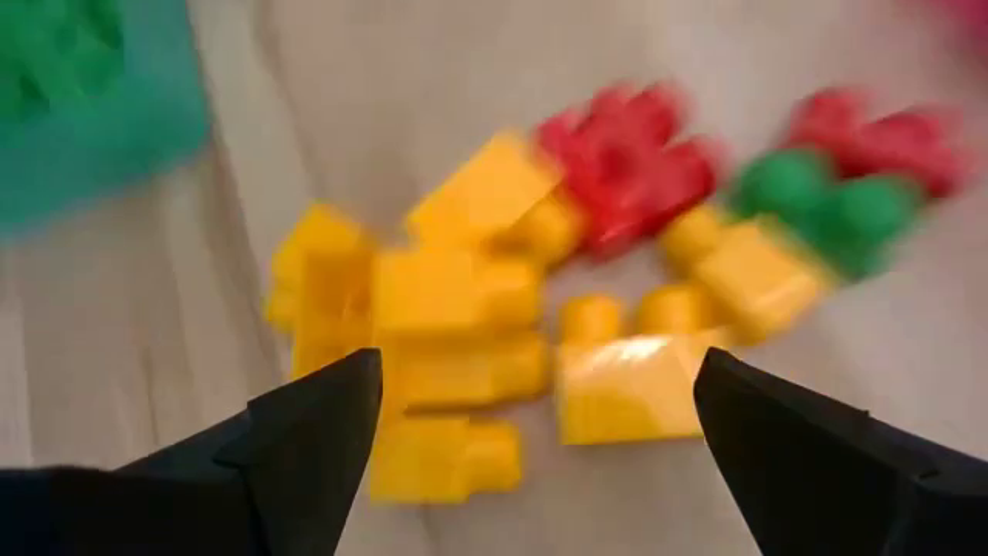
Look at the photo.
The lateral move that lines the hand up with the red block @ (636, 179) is 0.05 m to the right.
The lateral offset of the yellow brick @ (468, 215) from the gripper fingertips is 0.02 m to the left.
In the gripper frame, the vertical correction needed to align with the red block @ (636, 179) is 0.02 m up.
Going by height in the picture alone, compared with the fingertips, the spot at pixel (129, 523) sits lower.
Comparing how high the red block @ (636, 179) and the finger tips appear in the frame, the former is higher.
